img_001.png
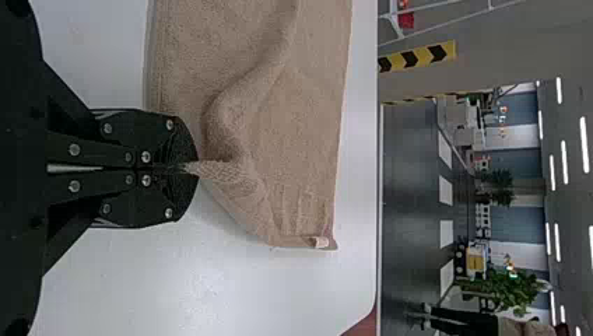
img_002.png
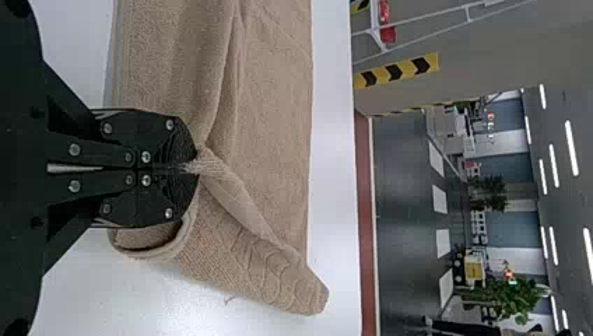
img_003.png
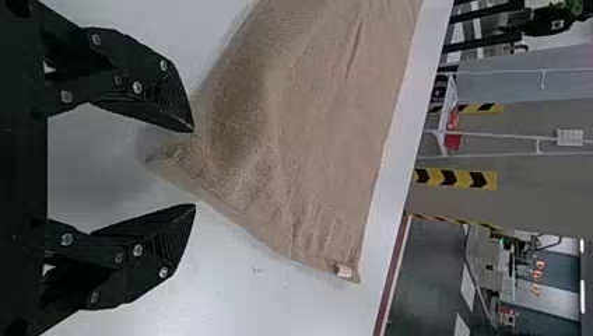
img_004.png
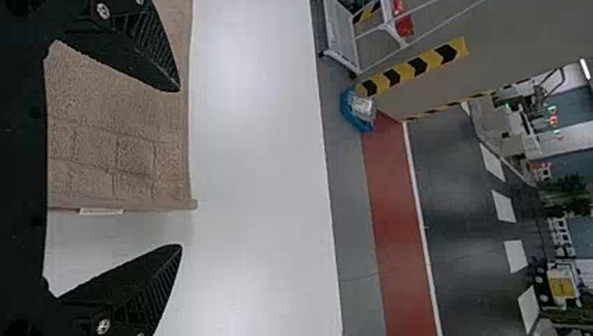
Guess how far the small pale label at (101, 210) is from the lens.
about 22 cm

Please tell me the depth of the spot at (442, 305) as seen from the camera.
about 270 cm

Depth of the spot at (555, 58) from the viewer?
about 201 cm

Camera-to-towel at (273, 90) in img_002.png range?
about 38 cm

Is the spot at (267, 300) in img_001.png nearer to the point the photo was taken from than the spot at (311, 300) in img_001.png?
yes

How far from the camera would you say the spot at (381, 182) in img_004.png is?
about 236 cm

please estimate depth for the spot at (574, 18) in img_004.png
about 168 cm

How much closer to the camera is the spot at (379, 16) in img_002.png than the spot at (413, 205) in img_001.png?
226 cm

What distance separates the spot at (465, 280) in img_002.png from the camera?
about 750 cm

